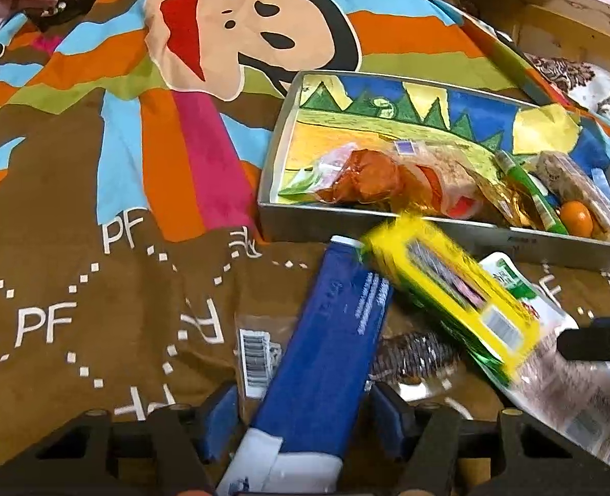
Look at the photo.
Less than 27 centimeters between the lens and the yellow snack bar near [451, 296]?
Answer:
Yes
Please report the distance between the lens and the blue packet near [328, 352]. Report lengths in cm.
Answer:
16.0 centimeters
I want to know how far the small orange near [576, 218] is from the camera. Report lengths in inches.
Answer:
10.2 inches
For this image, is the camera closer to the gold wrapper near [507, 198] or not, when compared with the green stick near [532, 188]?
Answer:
Yes
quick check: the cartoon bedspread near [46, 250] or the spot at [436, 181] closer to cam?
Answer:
The cartoon bedspread near [46, 250]
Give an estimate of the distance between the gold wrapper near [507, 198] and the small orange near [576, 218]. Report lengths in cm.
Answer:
7.6 centimeters
